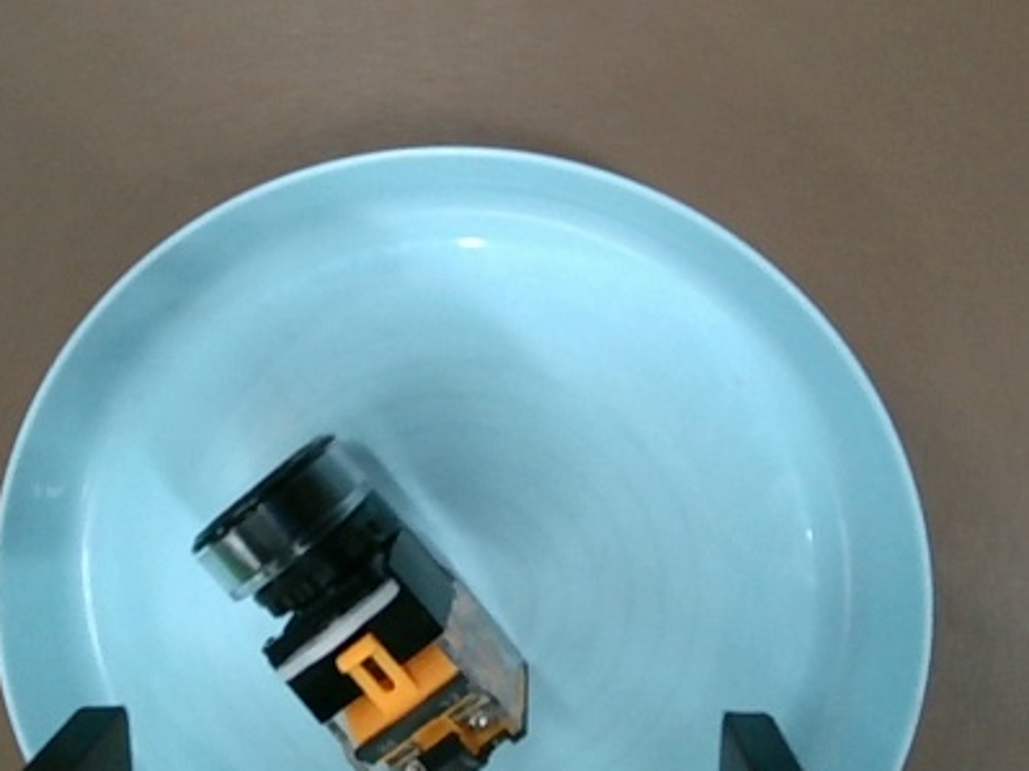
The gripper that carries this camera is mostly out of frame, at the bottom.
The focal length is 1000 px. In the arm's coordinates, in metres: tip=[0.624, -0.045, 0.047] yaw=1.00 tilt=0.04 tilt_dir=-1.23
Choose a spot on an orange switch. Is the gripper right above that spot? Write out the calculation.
Orange switch: pixel (370, 648)
Where the gripper would land: (435, 709)
Error right in the picture: about -0.011 m
Error up in the picture: about 0.012 m
Picture right, in the arm's axes = (cos(yaw), sin(yaw)) = (cos(1.00), sin(1.00)) = (0.540, 0.841)
Picture up, in the arm's axes = (-sin(yaw), cos(yaw)) = (-0.841, 0.540)
Move = error right * picture right + error up * picture up = -0.011 * (0.540, 0.841) + 0.012 * (-0.841, 0.540) = (-0.016, -0.003) m
New position = tip + move = (0.624, -0.045) + (-0.016, -0.003) = (0.608, -0.048) m
Distance to move = sqrt((-0.016)^2 + (-0.003)^2) = 0.016 m
Lined up (within 0.02 m)? 0.016 < 0.02, so yes
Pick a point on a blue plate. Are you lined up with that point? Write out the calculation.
Blue plate: pixel (829, 406)
Where the gripper would land: (435, 709)
Error right in the picture: about 0.077 m
Error up in the picture: about 0.053 m
Picture right, in the arm's axes = (cos(yaw), sin(yaw)) = (cos(1.00), sin(1.00)) = (0.540, 0.841)
Picture up, in the arm's axes = (-sin(yaw), cos(yaw)) = (-0.841, 0.540)
Move = error right * picture right + error up * picture up = 0.077 * (0.540, 0.841) + 0.053 * (-0.841, 0.540) = (-0.003, 0.093) m
New position = tip + move = (0.624, -0.045) + (-0.003, 0.093) = (0.621, 0.048) m
Distance to move = sqrt((-0.003)^2 + 0.093^2) = 0.093 m
Lined up (within 0.02 m)? 0.093 >= 0.02, so no
